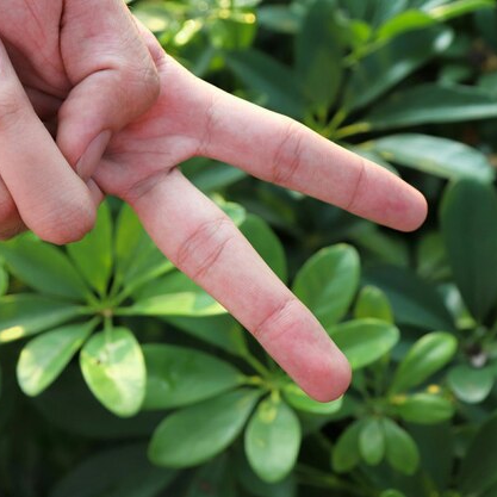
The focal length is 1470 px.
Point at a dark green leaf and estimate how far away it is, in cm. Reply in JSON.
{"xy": [476, 242], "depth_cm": 65.6}
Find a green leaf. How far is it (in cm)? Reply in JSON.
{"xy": [434, 107], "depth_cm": 70.8}
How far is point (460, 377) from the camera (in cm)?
60.9
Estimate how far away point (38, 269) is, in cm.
59.9
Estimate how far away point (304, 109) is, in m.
0.71
